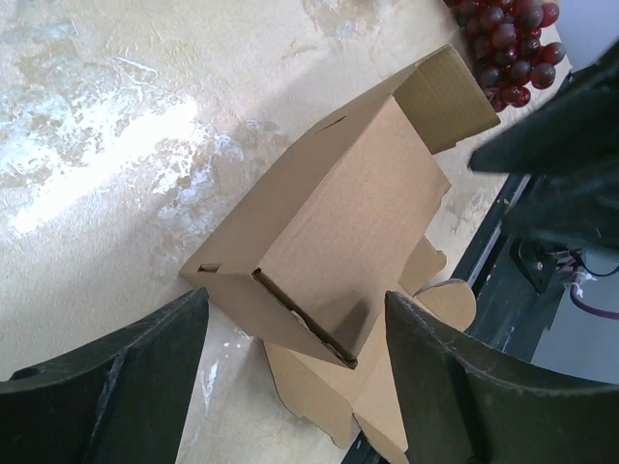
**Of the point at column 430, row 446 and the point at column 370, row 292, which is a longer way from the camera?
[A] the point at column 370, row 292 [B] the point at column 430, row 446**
A

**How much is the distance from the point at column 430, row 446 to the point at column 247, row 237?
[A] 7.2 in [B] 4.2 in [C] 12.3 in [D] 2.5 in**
B

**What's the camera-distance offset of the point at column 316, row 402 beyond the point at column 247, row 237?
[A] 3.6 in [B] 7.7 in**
A

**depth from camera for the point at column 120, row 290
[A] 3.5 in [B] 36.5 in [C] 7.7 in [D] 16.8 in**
C

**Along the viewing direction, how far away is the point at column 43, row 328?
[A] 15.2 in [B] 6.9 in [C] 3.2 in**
B

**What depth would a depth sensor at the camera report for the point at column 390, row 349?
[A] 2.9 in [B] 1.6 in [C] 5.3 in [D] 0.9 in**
C

